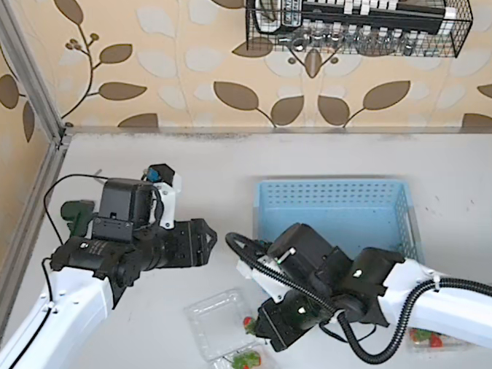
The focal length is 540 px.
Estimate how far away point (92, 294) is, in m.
0.545
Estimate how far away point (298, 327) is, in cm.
72.7
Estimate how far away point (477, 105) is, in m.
1.215
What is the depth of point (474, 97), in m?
1.198
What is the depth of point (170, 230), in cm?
75.3
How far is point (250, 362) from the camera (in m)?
0.874
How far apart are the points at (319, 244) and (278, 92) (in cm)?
60.7
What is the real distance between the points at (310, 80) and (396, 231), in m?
0.372
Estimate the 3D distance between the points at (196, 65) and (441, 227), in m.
0.606
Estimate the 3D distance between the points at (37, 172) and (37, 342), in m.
0.835
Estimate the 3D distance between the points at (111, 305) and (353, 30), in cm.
58.9
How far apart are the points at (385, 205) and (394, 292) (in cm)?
52.6
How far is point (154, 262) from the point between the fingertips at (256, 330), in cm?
21.1
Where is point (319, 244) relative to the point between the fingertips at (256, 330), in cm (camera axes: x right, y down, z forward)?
8.5, -14.9, -15.7
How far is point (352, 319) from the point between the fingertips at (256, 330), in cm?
25.1
